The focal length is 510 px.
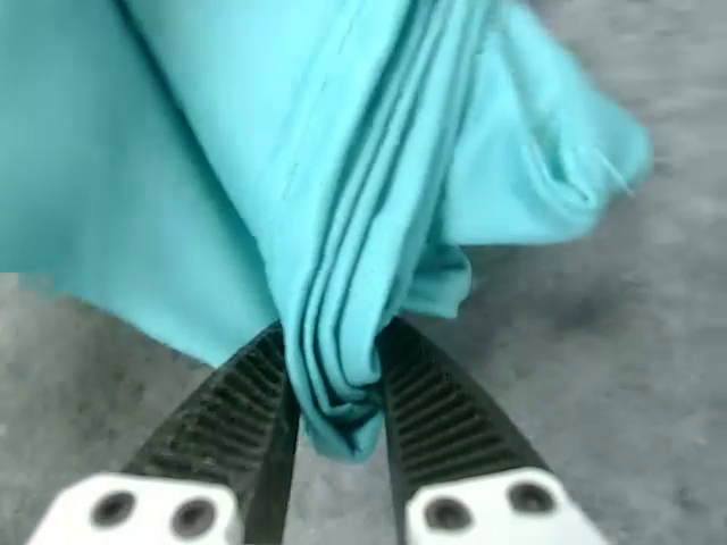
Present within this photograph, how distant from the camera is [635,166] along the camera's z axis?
0.455ft

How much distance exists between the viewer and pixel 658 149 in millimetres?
141

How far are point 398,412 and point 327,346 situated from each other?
24mm

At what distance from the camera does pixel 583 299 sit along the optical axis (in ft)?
0.472

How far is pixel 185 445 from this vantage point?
0.088m

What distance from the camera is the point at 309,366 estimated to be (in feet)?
0.374

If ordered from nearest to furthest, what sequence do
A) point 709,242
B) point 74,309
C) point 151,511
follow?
point 151,511
point 709,242
point 74,309

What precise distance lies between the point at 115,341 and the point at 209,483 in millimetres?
97

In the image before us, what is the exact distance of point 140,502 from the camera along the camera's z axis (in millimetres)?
75

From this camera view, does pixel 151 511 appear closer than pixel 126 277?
Yes

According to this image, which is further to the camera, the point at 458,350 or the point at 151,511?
the point at 458,350

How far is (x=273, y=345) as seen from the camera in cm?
11.8

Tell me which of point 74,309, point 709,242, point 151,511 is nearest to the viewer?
point 151,511

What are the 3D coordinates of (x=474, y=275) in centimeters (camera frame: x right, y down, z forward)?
(3.4, 0.3, 14.8)

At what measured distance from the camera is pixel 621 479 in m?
0.144

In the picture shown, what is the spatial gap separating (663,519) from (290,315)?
11.9cm

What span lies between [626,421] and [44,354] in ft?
0.579

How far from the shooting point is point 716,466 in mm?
141

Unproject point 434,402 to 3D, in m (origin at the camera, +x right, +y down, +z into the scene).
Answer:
(0.015, 0.027, 0.100)

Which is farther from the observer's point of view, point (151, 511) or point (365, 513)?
point (365, 513)

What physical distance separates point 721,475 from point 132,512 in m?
0.150

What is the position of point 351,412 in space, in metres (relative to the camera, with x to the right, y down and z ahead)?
(-0.001, 0.035, 0.123)

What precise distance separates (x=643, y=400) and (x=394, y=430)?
86mm
